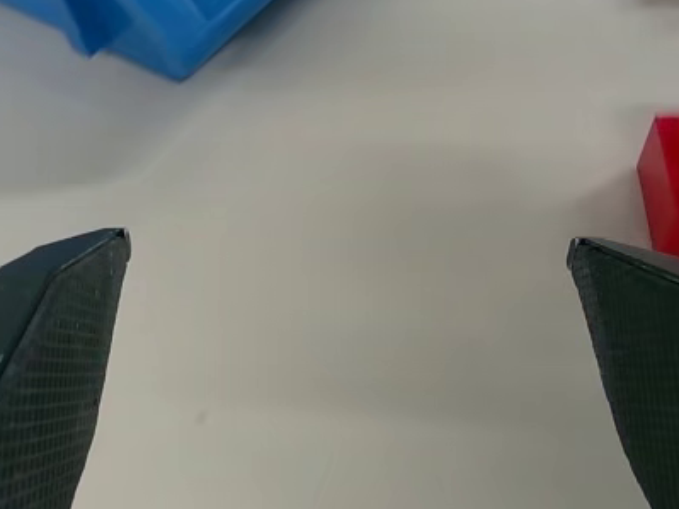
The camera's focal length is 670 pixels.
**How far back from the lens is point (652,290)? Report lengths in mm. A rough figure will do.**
83

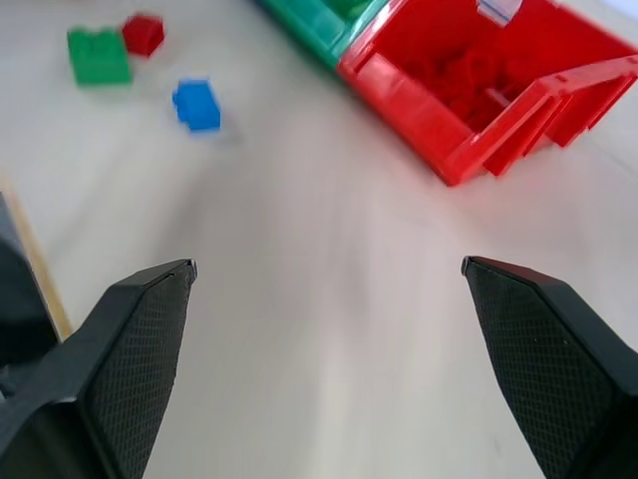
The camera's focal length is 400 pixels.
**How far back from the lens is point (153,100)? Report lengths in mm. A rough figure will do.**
258

